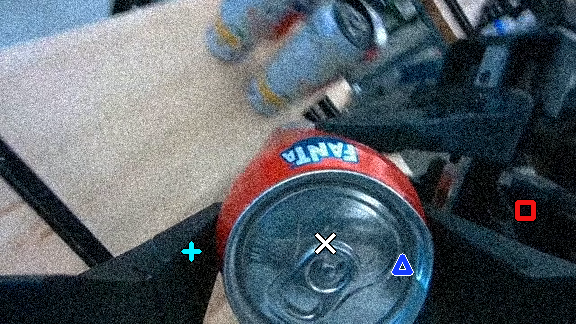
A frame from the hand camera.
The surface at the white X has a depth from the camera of eight centimetres.
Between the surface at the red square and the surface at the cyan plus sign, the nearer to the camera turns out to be the surface at the cyan plus sign.
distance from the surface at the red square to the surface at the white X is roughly thirteen centimetres
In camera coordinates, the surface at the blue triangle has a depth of eight centimetres.
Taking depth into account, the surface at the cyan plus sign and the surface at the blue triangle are six centimetres apart.
